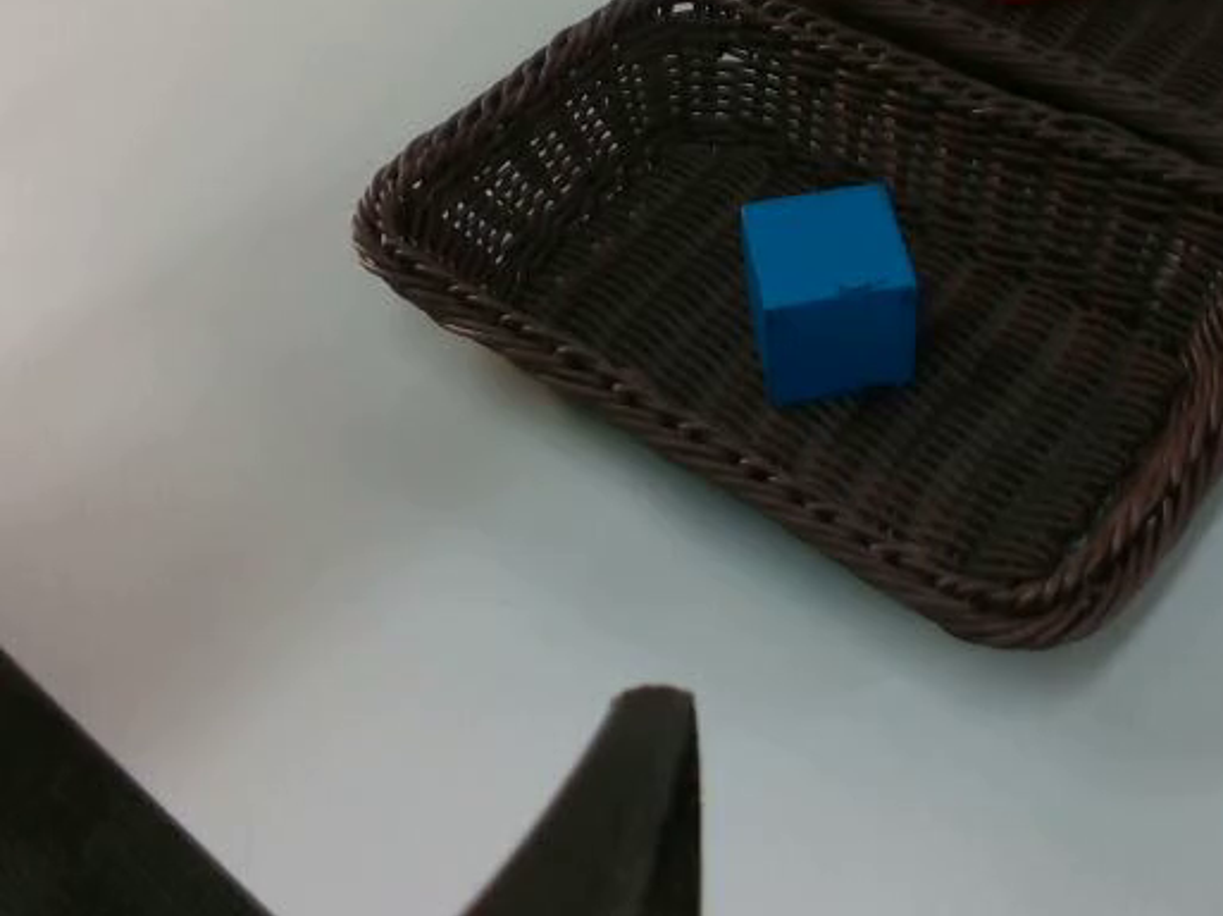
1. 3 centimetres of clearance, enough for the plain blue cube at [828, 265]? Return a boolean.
False
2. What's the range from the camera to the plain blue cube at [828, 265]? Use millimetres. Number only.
463
